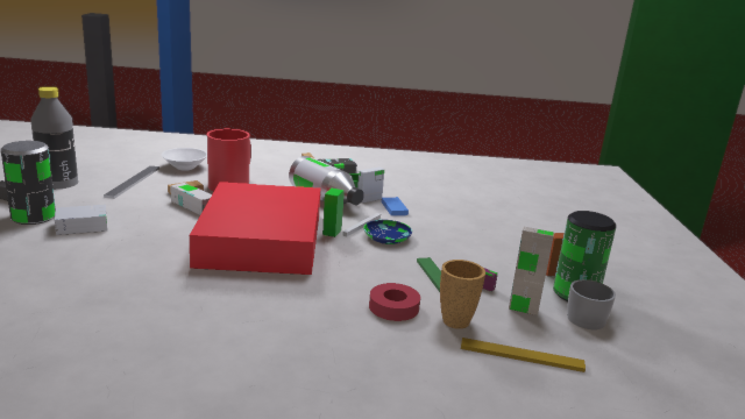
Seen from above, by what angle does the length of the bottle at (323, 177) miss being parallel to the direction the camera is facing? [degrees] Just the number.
45
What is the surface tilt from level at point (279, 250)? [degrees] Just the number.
90
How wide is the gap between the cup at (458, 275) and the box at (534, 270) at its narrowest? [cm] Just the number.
6.0
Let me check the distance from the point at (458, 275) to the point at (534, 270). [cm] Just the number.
10.4
